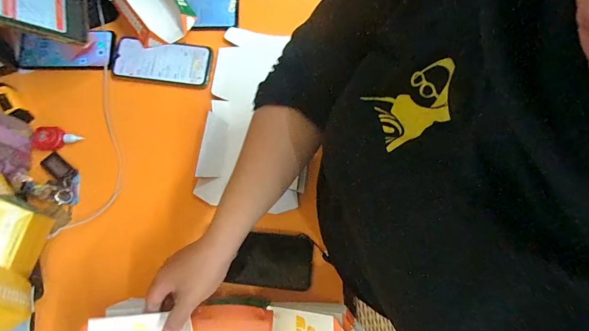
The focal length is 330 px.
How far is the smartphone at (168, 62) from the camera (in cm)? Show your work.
Opposite edges: (114, 55), (210, 67)
Actual size across the line of sight: about 17.1 cm
Apparent size = sqrt((210 - 114)^2 + (67 - 55)^2) = 97 px
Depth = focal length * actual size / apparent size = 330 * 17.1 / 97 = 58.2 cm
